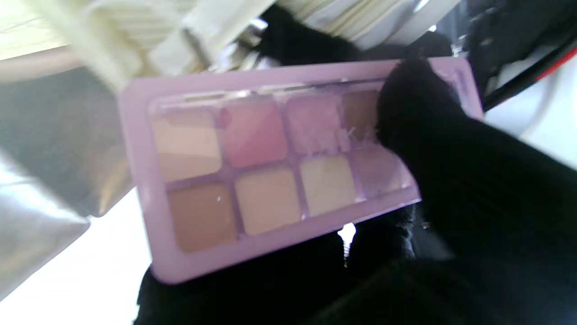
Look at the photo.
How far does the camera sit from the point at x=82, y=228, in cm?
30.4
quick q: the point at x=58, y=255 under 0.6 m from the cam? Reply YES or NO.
YES
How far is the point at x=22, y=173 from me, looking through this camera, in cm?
27.9
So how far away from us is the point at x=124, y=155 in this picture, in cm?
37.5
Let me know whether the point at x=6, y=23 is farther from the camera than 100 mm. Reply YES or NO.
YES
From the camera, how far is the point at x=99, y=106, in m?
0.370
